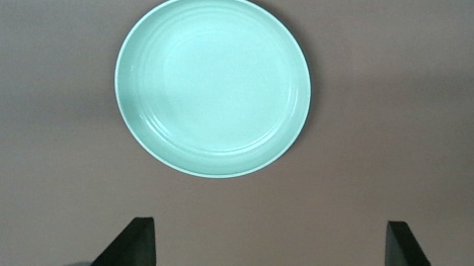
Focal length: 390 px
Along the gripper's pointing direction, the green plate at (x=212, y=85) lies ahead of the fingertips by 26 centimeters.
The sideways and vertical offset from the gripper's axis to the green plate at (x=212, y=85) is 8 centimeters to the left and 5 centimeters up.
